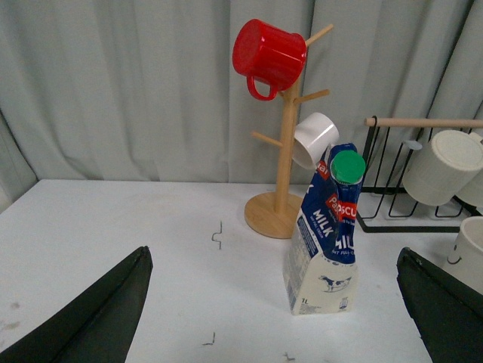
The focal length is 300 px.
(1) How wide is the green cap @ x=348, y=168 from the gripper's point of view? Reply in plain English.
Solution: The real-world width of the green cap @ x=348, y=168 is close to 3.1 cm.
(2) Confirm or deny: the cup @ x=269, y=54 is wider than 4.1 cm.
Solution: Yes
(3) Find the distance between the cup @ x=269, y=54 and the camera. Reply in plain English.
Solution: The camera depth at the cup @ x=269, y=54 is 35.8 cm.
